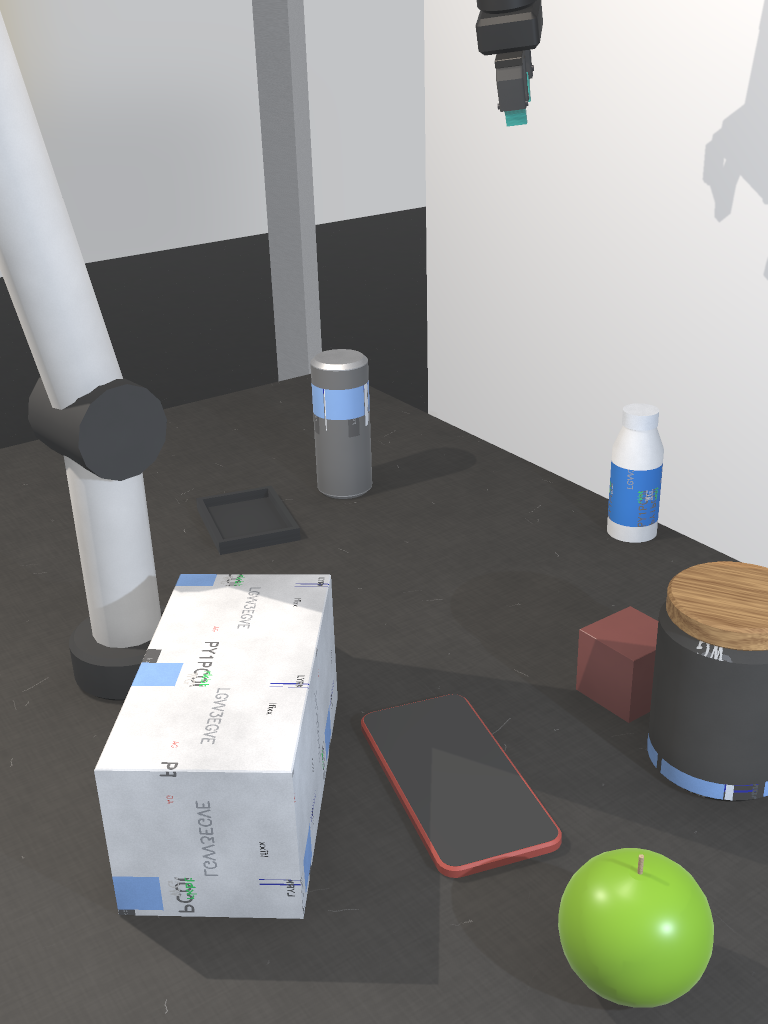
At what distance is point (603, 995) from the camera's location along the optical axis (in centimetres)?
54.3

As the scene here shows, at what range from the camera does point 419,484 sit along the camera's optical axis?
3.661 ft

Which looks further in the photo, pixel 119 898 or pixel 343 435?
pixel 343 435

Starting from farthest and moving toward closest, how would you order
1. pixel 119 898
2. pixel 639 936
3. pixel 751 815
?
1. pixel 751 815
2. pixel 119 898
3. pixel 639 936

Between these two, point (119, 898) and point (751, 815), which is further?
point (751, 815)

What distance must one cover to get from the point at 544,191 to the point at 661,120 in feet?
0.61

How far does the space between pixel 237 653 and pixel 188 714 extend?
62 mm

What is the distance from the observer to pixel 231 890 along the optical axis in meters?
0.61

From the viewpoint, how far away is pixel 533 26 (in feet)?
2.79

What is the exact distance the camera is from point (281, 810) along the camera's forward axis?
0.58 meters

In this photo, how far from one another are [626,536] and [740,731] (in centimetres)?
35.0

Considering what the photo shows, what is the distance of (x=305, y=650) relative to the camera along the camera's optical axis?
2.201 feet

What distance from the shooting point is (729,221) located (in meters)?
1.07

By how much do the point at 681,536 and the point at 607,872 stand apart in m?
0.50

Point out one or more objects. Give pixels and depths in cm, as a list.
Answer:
- cube (618, 662): 75.4 cm
- box (223, 750): 58.8 cm

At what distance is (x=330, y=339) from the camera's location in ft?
13.45

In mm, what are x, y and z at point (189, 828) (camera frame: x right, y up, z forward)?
(-100, -163, 591)

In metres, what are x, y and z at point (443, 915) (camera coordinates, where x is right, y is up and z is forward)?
(0.032, -0.217, 0.615)
